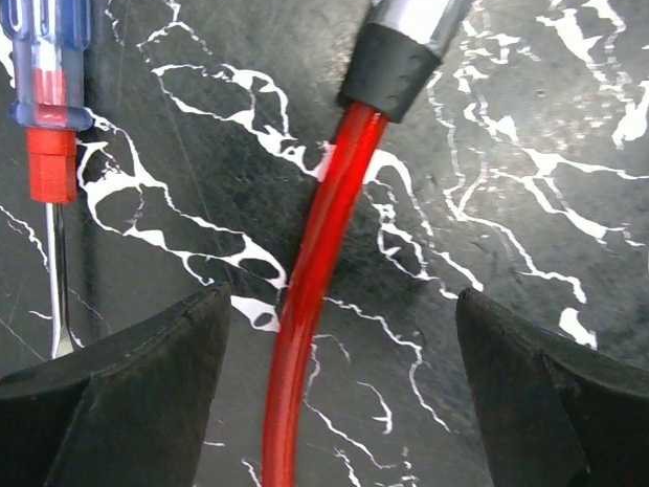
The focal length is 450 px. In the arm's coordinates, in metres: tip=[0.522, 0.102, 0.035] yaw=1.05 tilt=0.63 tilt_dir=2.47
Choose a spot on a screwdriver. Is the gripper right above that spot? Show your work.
Screwdriver: at (49, 89)
Going straight down, the gripper lands at: (337, 277)
Gap right in the image ~ -0.082 m
Gap up in the image ~ 0.064 m
Image right, in the arm's axes = (cos(yaw), sin(yaw)) = (cos(1.05), sin(1.05)) = (0.498, 0.867)
Image up, in the arm's axes = (-sin(yaw), cos(yaw)) = (-0.867, 0.498)
Move = gap right * image right + gap up * image up = -0.082 * (0.498, 0.867) + 0.064 * (-0.867, 0.498) = (-0.096, -0.039) m
New position = tip + move = (0.522, 0.102) + (-0.096, -0.039) = (0.426, 0.063) m
Distance to move = sqrt((-0.096)**2 + (-0.039)**2) = 0.104 m
Lined up (within 0.02 m)? 0.104 >= 0.02, so no
